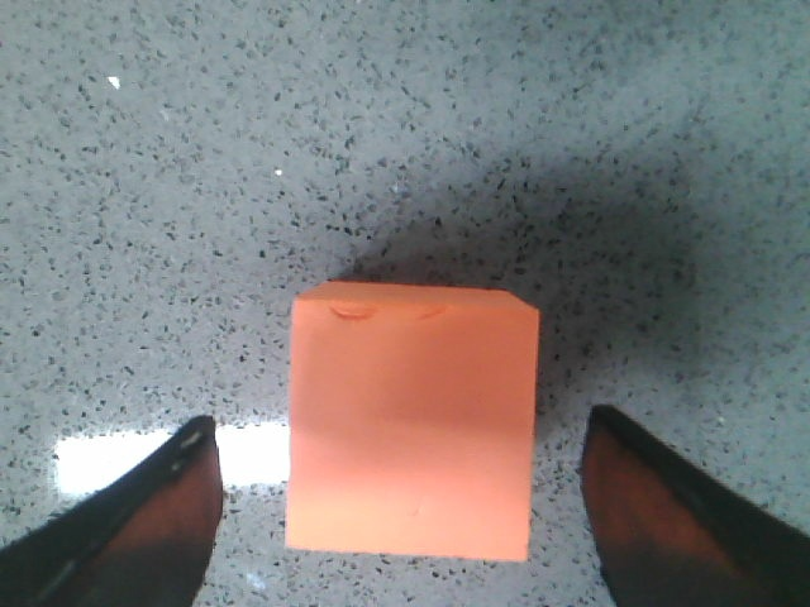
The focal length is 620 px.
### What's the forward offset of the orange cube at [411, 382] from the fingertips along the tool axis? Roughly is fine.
The along-axis distance from the fingertips to the orange cube at [411, 382] works out to 0.04 m.

